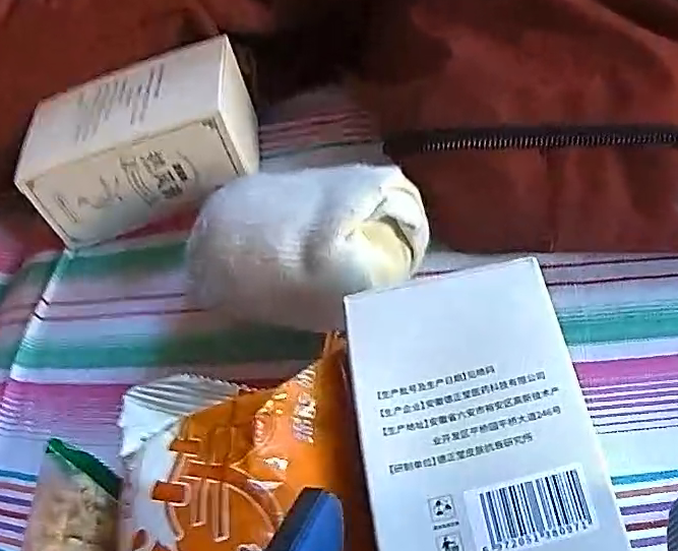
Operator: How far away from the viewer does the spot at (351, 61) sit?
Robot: about 10.6 in
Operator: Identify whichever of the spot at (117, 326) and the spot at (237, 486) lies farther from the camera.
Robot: the spot at (117, 326)
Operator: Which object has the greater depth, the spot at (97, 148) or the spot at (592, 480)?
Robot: the spot at (97, 148)
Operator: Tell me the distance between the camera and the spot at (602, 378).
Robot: about 6.7 in
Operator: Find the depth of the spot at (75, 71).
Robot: about 9.7 in
